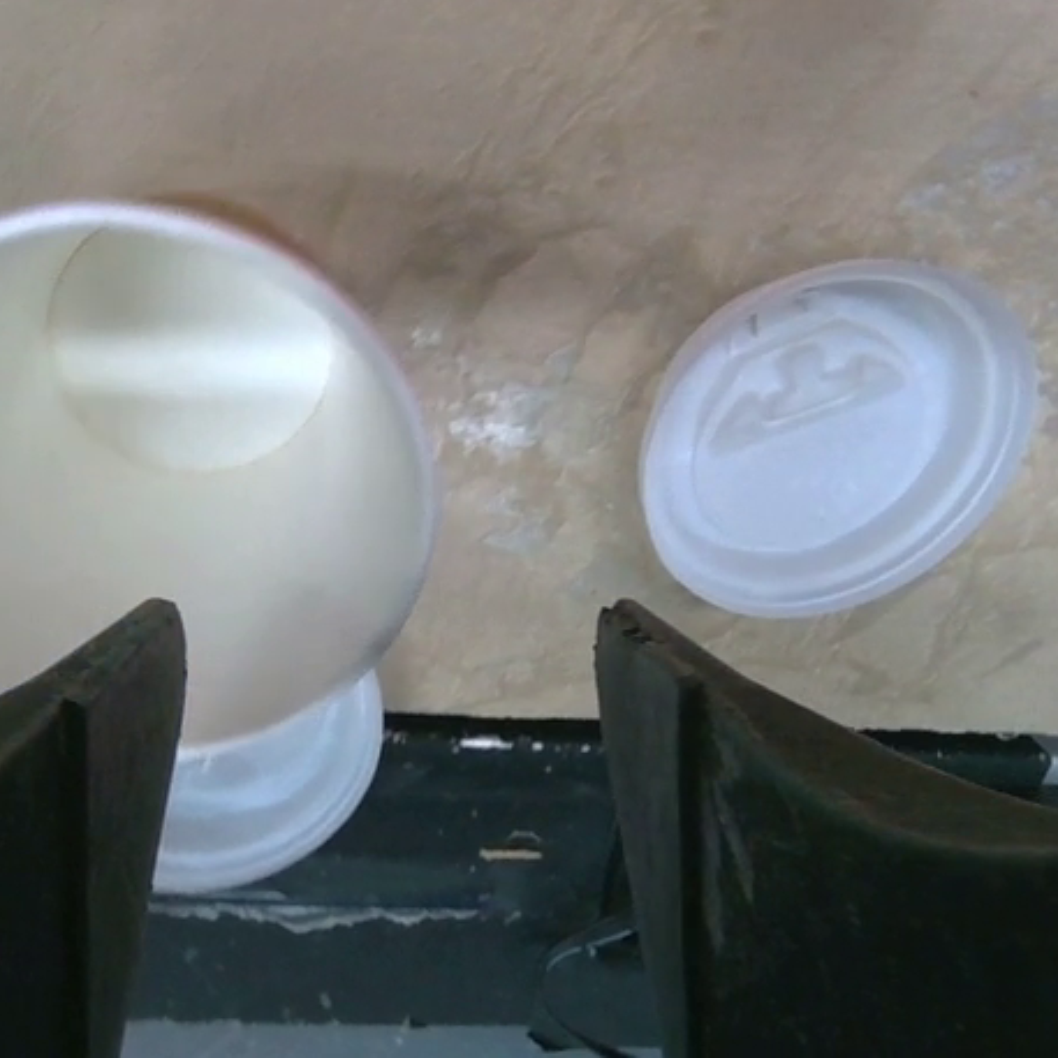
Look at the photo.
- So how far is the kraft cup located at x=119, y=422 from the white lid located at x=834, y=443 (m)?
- around 0.171 metres
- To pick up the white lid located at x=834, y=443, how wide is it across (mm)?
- around 92 millimetres
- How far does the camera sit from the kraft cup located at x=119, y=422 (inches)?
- around 9.2 inches
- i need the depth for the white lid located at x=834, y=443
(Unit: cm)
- around 24.4 centimetres
